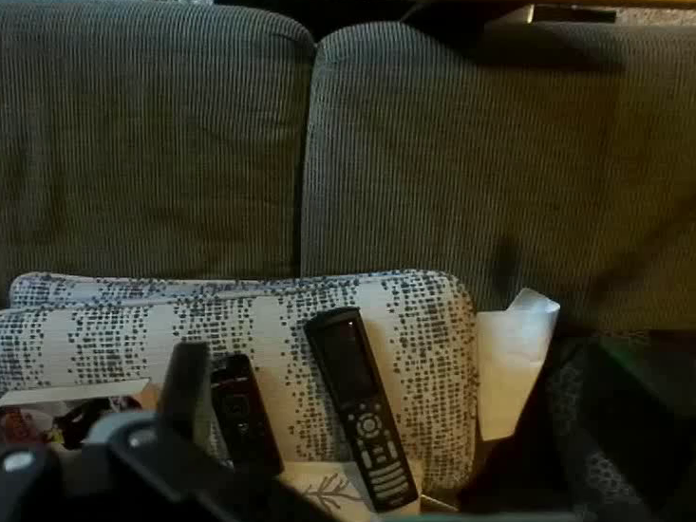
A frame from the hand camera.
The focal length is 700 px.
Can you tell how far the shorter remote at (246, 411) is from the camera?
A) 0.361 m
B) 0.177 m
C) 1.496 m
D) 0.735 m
D

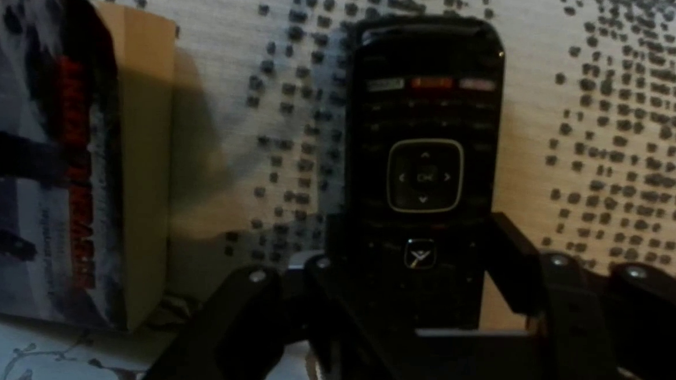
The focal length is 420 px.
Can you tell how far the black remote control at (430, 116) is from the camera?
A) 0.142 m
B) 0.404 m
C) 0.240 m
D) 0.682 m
A

